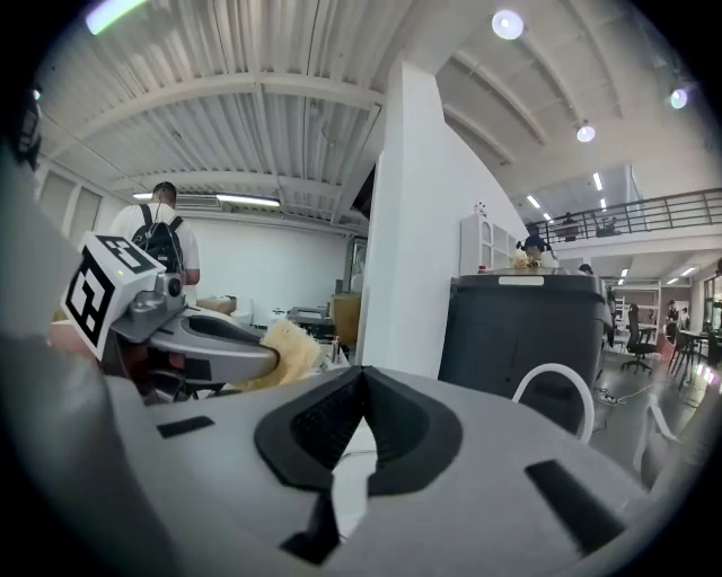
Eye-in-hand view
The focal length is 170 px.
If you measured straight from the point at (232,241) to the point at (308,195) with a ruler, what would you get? Measured point to point, the point at (232,241) and the point at (308,195) are 2.32 metres apart.
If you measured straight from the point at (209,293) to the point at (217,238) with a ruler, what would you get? Measured point to point, the point at (209,293) and the point at (217,238) are 1.40 metres apart.
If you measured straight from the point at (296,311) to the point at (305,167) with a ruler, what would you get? Measured point to point, the point at (296,311) and the point at (305,167) are 2.17 metres apart.
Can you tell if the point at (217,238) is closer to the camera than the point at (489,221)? no
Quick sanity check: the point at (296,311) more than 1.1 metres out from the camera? yes
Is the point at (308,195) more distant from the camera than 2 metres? yes
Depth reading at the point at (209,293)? The range from the camera to the point at (209,293) is 3.33 metres.
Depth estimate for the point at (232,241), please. The estimated depth of the point at (232,241) from the camera is 3.53 metres.
